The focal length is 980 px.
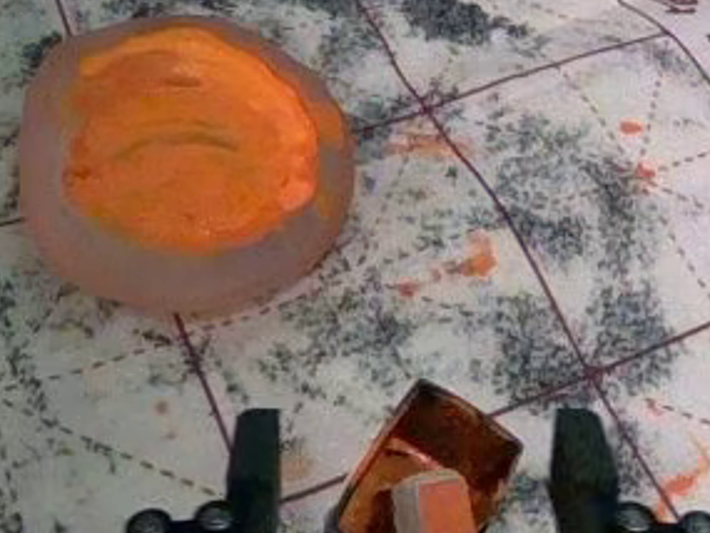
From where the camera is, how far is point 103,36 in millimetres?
293

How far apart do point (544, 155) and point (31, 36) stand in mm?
167

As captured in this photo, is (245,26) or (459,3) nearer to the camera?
(245,26)

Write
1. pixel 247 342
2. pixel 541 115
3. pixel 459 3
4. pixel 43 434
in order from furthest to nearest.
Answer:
pixel 459 3 > pixel 541 115 > pixel 247 342 > pixel 43 434

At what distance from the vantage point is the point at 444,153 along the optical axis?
304mm

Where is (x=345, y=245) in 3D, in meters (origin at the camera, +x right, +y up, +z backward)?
(-0.003, 0.007, -0.281)

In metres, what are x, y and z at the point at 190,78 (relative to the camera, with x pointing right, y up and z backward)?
(-0.049, 0.056, -0.290)

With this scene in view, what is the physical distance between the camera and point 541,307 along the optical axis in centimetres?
27.9

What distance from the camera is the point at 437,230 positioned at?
287 mm

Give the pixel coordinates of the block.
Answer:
(437, 529)

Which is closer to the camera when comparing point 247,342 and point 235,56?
point 247,342

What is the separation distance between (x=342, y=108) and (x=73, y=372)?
118mm

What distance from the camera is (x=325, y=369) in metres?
0.260

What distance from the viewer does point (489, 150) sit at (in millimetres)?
306

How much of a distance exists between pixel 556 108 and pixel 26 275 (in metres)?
0.171

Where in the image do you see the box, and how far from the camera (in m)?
[462, 437], 0.213 m

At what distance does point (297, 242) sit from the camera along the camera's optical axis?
0.267 meters

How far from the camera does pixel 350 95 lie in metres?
0.314
